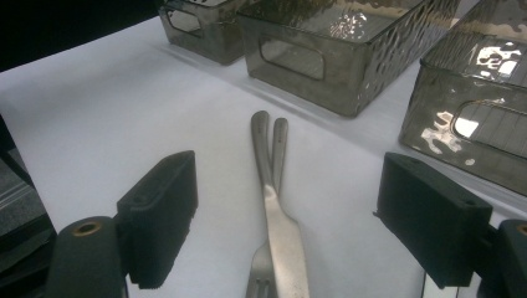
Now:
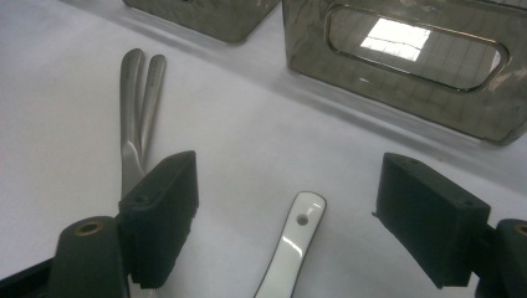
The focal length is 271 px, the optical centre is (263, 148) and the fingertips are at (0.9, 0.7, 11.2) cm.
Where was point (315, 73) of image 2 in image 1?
[428, 151]
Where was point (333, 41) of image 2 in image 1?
[457, 128]
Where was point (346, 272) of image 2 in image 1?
out of view
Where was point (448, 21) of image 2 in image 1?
out of view
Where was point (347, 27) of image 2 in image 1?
[474, 119]
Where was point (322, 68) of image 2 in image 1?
[437, 148]
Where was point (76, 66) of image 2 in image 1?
[210, 118]
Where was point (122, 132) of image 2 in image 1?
[260, 177]
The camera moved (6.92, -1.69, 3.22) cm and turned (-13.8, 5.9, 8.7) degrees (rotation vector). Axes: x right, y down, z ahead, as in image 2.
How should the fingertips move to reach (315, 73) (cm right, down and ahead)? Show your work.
Same point in image 1: (428, 151)
Lens distortion: small
Corrected for the turn = (428, 151) rotated by (13.8, -5.9, -8.7) degrees = (391, 64)
Disparity in x = 391 - 315 = 76 px
Pixels from centre = 391 - 263 = 128 px
Depth = (focal length * move right - pixels from centre * move ahead) / disparity = (271 * 6.92 - 128 * 3.22) / 76 = (1875.32 - 412.16) / 76 = 1463.16 / 76 = 19.3 cm
Right of the camera = (x - centre x) * depth / focal length = (315 - 263) * 19.3 / 271 = 3.7 cm
Down from the camera = (y - centre y) * depth / focal length = (73 - 148) * 19.3 / 271 = -5.3 cm
Offset = (right, down, depth) - fingertips = (3.7, -5.3, 19.3) - (0.9, 0.7, 11.2) = (2.8, -6.0, 8.1) cm
Would closing now pinch that exact spot? no
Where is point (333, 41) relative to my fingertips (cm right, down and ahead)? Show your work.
Same point in image 1: (457, 128)
Lens distortion: small
Corrected for the turn = (457, 128) rotated by (13.8, -5.9, -8.7) degrees = (417, 36)
Disparity in x = 417 - 333 = 84 px
Pixels from centre = 417 - 263 = 154 px
Depth = (focal length * move right - pixels from centre * move ahead) / disparity = (271 * 6.92 - 154 * 3.22) / 84 = (1875.32 - 495.88) / 84 = 1379.44 / 84 = 16.4 cm
Right of the camera = (x - centre x) * depth / focal length = (333 - 263) * 16.4 / 271 = 4.2 cm
Down from the camera = (y - centre y) * depth / focal length = (41 - 148) * 16.4 / 271 = -6.5 cm
Offset = (right, down, depth) - fingertips = (4.2, -6.5, 16.4) - (0.9, 0.7, 11.2) = (3.3, -7.2, 5.2) cm
Would closing now pinch that exact spot? no
